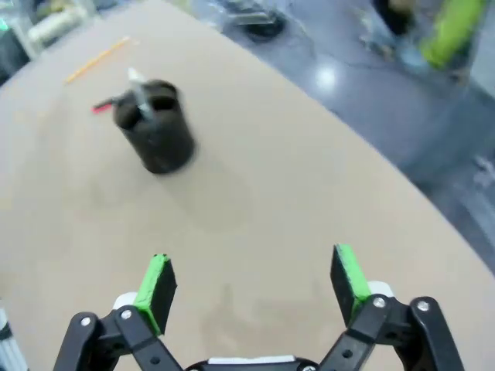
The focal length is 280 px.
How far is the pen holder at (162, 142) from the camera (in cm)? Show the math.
True size ≈ 6.9 cm
Edge pixels: (129, 141), (183, 116)
Size in the image = sqrt((183 - 129)^2 + (141 - 116)^2) = 60 px
Distance = focal length * true size / size in the image = 280 * 6.9 / 60 = 32.2 cm
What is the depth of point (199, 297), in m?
0.30
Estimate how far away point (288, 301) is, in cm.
29.3
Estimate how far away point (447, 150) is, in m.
0.86
